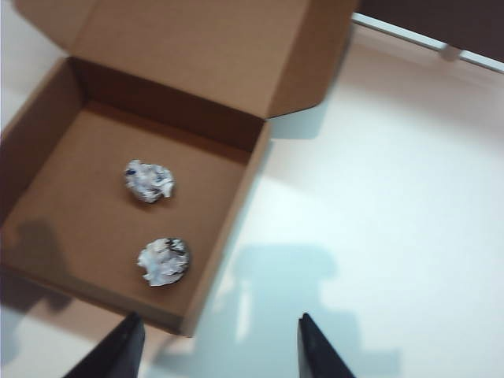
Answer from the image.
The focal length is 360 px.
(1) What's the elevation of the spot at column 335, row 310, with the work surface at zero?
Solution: About 0.0 cm
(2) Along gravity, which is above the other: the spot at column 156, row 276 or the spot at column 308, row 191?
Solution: The spot at column 156, row 276
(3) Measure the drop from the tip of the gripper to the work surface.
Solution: About 21.9 cm
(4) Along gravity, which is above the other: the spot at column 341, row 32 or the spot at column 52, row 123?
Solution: The spot at column 341, row 32
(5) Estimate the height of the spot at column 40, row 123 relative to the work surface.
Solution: About 3.7 cm
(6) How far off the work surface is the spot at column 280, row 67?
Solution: About 7.0 cm
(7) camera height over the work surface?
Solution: About 32.2 cm
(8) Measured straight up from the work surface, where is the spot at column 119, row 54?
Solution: About 6.2 cm
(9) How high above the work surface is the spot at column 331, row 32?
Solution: About 10.3 cm
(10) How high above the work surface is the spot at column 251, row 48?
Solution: About 7.2 cm
